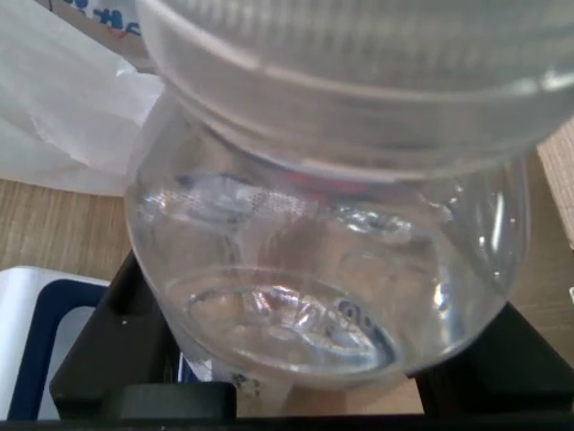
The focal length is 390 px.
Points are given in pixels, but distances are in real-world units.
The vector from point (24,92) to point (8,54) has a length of 3.5 cm.
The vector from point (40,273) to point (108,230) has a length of 9.4 cm.
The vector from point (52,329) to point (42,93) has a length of 11.6 cm.
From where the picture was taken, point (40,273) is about 16.6 cm away.
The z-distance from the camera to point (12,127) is 20.2 cm.
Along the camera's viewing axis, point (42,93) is 18.4 cm out.
